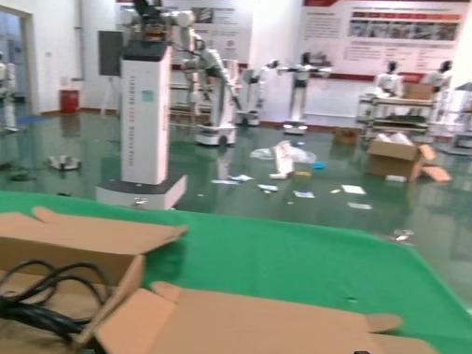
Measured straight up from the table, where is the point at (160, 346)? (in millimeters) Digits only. 39
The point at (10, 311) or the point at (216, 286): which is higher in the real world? point at (10, 311)
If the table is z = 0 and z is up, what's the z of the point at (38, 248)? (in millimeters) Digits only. 42
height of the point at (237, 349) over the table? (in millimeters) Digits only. 30
